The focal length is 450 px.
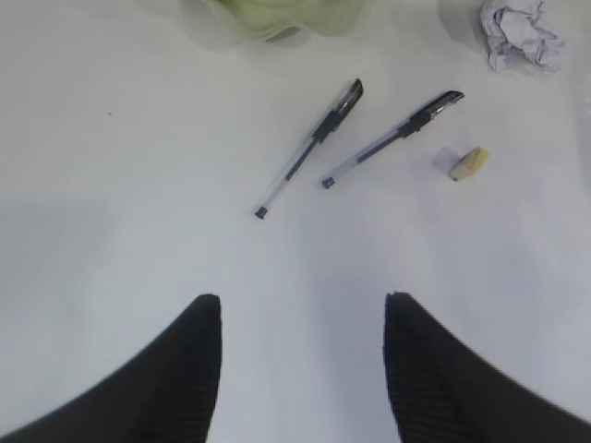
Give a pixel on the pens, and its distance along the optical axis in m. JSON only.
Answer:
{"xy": [308, 147], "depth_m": 0.388}

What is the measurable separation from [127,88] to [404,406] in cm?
36.1

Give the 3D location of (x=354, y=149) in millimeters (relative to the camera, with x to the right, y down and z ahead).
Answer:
(50, -49, 395)

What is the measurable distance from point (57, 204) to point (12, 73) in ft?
0.392

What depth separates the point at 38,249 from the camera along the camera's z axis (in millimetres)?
358

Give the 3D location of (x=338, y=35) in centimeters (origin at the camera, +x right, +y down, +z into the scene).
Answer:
(3.8, -15.5, 41.4)

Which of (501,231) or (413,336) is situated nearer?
(413,336)

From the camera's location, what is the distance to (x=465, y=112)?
41.1cm

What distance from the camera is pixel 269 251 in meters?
0.373

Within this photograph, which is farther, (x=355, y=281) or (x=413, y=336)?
(x=355, y=281)

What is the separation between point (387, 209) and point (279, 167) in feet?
0.325

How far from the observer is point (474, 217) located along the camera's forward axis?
0.394 m

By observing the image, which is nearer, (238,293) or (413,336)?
(413,336)

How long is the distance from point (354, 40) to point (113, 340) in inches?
12.78

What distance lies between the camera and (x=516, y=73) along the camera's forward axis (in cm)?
42.2

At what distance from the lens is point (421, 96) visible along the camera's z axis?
41.0 centimetres

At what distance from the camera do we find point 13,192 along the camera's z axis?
36.4 centimetres

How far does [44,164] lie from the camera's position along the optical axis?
370 mm

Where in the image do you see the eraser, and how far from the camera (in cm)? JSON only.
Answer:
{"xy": [469, 162], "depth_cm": 37.0}
